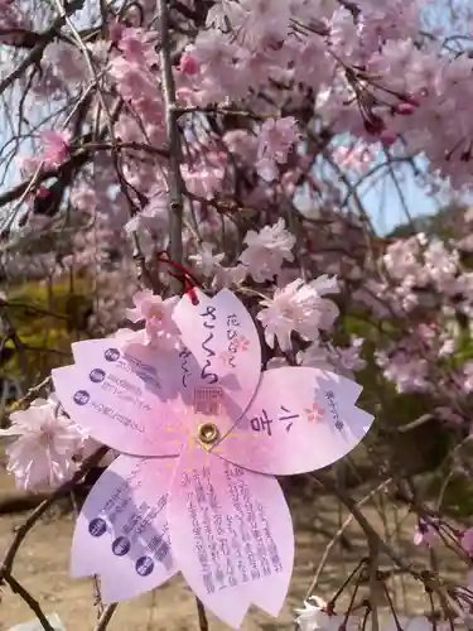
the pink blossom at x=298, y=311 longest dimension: 4 centimetres
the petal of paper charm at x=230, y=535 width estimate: 4 centimetres
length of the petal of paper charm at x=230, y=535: 6 centimetres
